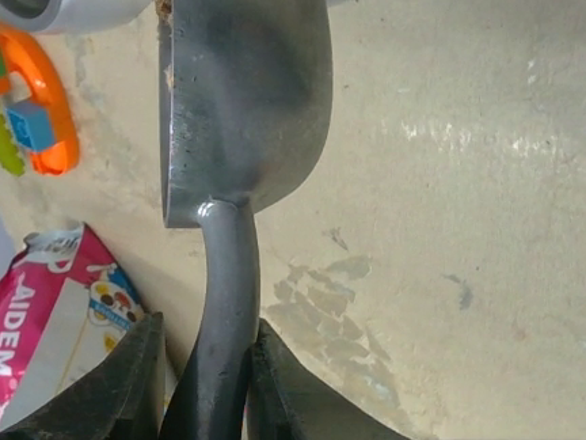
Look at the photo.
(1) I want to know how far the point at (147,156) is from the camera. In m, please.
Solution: 0.411 m from the camera.
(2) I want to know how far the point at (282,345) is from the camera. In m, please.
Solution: 0.120 m from the camera.
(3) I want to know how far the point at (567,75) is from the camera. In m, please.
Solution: 0.212 m from the camera.
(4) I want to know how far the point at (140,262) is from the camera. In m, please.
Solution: 0.505 m from the camera.
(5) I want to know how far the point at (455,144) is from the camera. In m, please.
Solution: 0.252 m from the camera.
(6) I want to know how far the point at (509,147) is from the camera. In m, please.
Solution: 0.238 m from the camera.
